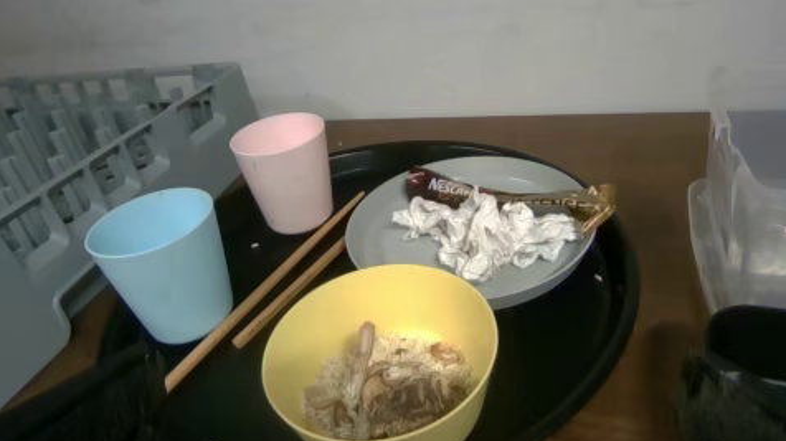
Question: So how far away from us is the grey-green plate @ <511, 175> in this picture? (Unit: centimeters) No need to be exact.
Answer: 47cm

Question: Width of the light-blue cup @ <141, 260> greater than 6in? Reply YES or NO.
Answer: NO

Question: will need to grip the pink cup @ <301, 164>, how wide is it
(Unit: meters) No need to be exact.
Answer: 0.06m

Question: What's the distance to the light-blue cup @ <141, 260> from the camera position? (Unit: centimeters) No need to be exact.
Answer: 30cm

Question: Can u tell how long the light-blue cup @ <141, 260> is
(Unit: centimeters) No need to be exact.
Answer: 10cm

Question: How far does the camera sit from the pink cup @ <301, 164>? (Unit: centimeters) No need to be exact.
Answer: 42cm

